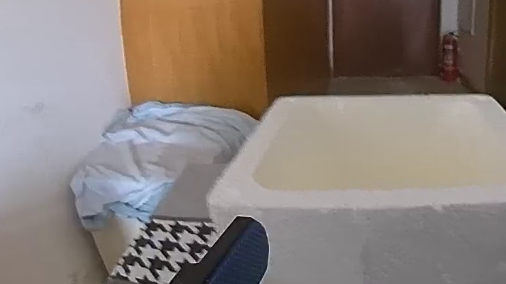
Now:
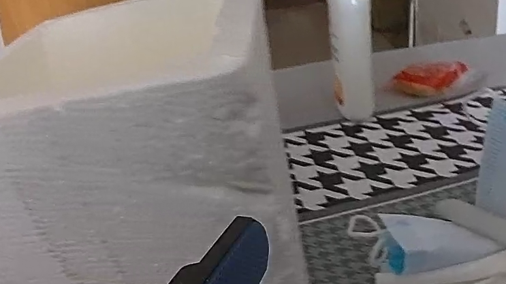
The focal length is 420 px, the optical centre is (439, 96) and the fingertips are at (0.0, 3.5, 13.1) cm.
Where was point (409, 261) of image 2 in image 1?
out of view
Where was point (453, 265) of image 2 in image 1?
out of view
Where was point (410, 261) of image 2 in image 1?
out of view
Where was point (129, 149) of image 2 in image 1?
[482, 238]
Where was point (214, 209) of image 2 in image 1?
out of view
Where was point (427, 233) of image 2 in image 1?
out of view
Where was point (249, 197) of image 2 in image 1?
out of view
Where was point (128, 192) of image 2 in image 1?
[460, 265]
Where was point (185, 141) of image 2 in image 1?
out of view
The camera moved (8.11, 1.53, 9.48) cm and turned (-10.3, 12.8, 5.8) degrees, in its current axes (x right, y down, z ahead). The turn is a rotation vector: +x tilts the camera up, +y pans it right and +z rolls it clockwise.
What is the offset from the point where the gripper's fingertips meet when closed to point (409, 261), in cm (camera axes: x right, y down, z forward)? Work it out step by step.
Match in image 1: out of view, so can't triangulate
Estimated depth ≈ 20.8 cm
Right of the camera ≈ -1.6 cm
Down from the camera ≈ 8.6 cm
Offset = (right, down, depth) - fingertips = (-1.6, 8.6, 20.8) - (0.0, 3.5, 13.1) = (-1.6, 5.1, 7.7) cm
Would the fingertips close on that exact spot? no
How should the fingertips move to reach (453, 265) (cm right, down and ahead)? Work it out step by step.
Match in image 1: out of view, so can't triangulate
Estimated depth ≈ 22.2 cm
Right of the camera ≈ 0.7 cm
Down from the camera ≈ 9.5 cm
Offset = (right, down, depth) - fingertips = (0.7, 9.5, 22.2) - (0.0, 3.5, 13.1) = (0.7, 6.0, 9.1) cm
Would the fingertips close on that exact spot? no
